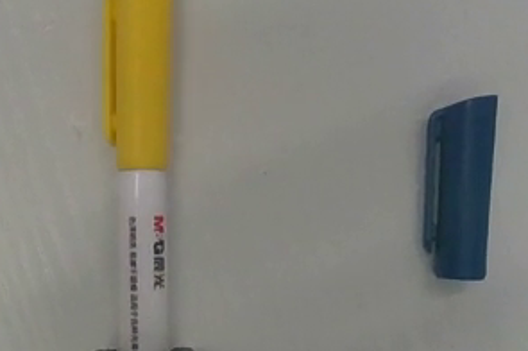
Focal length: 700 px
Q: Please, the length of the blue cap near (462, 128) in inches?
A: Roughly 1.6 in
